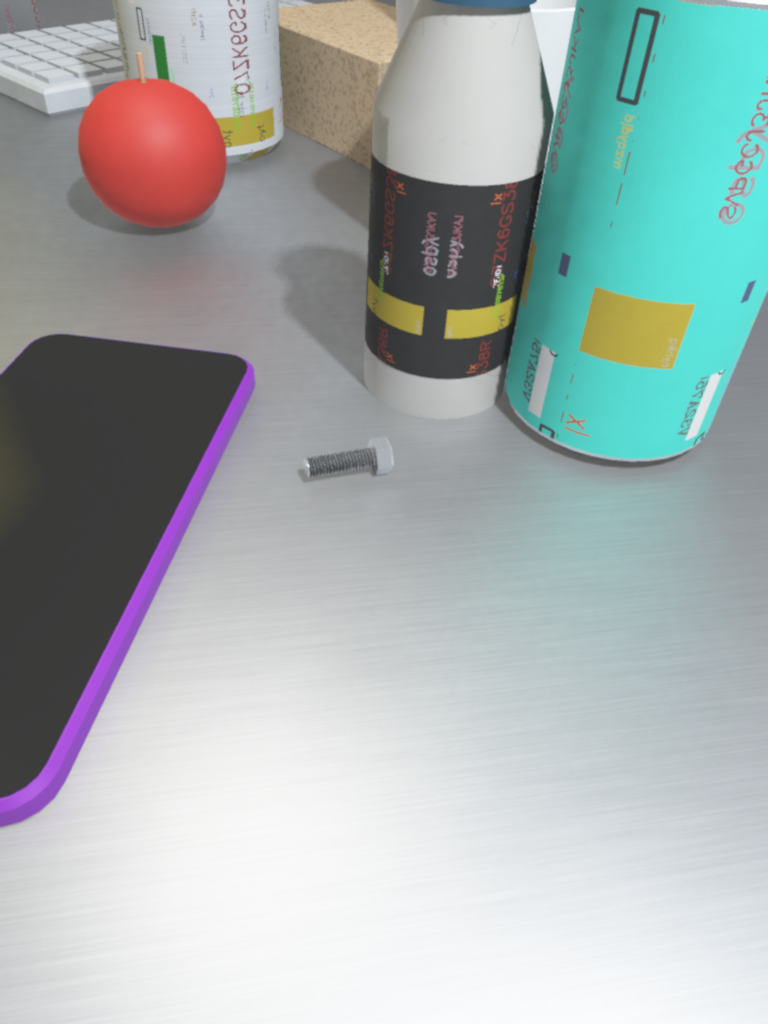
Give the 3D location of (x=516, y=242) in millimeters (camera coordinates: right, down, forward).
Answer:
(37, -74, 210)

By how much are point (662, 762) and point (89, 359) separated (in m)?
0.201

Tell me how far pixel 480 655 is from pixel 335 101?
341mm

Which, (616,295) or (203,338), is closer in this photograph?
(616,295)

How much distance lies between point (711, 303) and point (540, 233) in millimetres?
49

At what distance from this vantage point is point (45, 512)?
0.192m

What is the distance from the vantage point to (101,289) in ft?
0.965

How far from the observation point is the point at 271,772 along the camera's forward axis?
15.3 centimetres

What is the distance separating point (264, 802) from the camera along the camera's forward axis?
14.8 centimetres

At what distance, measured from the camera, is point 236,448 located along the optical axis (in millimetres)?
227

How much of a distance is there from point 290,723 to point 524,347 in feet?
0.428

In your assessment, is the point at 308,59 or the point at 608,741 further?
the point at 308,59

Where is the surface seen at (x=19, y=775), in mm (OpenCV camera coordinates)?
(-68, 49, 141)

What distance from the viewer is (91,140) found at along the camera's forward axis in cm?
30.1

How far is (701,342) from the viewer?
0.199m

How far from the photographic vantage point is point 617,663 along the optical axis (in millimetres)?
176

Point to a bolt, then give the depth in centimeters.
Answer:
[353,460], 21.6 centimeters

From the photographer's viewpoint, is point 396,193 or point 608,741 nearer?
point 608,741
